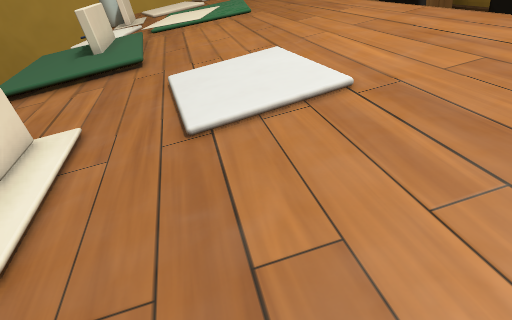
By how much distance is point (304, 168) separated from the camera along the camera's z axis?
0.889 ft

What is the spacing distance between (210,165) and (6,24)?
3.84 metres

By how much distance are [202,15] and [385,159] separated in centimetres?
116.5

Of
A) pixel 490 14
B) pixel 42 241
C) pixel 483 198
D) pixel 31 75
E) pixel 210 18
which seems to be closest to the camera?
pixel 483 198

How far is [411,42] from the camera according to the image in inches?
20.16

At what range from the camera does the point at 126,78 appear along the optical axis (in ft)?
2.17

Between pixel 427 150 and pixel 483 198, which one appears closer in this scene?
pixel 483 198

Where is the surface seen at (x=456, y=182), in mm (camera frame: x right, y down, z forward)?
(141, 16, 223)

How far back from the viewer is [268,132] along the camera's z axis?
33.9cm

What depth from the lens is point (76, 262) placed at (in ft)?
0.74

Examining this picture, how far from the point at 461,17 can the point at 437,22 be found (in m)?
0.04

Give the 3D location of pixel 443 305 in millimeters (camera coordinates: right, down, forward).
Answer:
(91, 71, 153)

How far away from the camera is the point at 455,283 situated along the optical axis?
16.1cm

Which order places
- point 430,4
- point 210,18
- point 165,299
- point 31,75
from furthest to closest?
point 430,4
point 210,18
point 31,75
point 165,299

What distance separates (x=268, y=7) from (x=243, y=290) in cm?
121.4

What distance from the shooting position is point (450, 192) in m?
0.22

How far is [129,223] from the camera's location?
25.2cm

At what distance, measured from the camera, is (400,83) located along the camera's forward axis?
0.38m

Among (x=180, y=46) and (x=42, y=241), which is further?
(x=180, y=46)

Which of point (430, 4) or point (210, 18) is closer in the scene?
point (210, 18)

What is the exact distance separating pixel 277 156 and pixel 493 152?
0.17m

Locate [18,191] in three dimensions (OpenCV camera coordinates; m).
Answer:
(-0.233, 0.031, 0.310)

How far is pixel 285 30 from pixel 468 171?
64.4 centimetres
